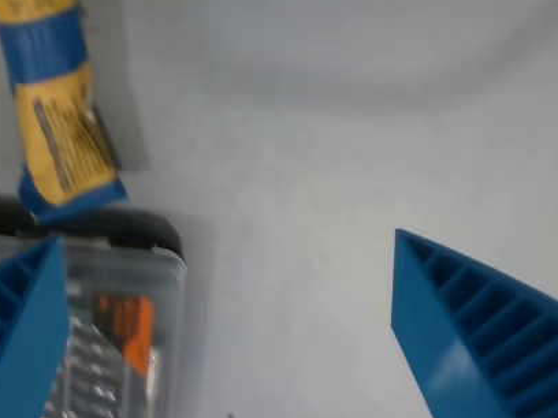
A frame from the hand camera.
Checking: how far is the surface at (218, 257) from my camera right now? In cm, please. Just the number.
36.8
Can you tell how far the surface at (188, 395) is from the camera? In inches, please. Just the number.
15.5
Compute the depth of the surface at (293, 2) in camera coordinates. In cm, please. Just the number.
32.9
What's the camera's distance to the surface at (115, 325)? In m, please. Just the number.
0.349
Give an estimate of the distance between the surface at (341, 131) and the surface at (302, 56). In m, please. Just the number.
0.036
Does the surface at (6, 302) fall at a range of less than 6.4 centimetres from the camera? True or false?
false
